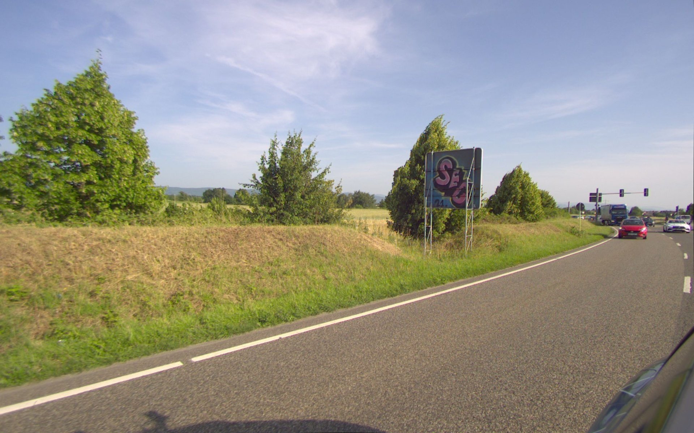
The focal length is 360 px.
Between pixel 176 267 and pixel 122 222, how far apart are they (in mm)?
1985

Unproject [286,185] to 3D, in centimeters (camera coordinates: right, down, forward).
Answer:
(-174, -80, 1109)

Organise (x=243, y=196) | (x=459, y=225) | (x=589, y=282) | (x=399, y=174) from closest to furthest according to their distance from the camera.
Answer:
1. (x=589, y=282)
2. (x=243, y=196)
3. (x=459, y=225)
4. (x=399, y=174)

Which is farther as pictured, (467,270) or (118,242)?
(467,270)

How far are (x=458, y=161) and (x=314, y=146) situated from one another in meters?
6.28

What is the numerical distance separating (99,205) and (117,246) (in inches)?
112

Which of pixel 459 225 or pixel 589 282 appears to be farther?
pixel 459 225

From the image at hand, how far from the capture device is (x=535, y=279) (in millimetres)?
8639

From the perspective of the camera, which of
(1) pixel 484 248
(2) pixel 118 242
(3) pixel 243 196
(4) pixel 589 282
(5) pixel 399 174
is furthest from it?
(5) pixel 399 174

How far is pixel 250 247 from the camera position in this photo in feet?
24.0

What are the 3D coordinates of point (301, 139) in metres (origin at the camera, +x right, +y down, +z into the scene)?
(-1.44, -2.47, 12.59)

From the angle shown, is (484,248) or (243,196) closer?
(243,196)

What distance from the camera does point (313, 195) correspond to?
1183 centimetres

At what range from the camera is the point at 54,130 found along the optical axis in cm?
768

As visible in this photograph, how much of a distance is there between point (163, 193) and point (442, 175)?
34.4 feet

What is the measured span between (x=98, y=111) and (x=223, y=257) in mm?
4709

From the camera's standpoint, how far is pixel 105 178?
26.6ft

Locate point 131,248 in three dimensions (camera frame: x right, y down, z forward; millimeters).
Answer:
(-3505, 570, 5975)

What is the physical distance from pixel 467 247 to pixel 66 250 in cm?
1446

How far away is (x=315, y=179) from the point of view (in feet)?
38.9

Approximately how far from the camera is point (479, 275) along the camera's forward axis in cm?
926

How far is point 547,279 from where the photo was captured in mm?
8721

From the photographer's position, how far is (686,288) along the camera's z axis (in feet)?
24.7
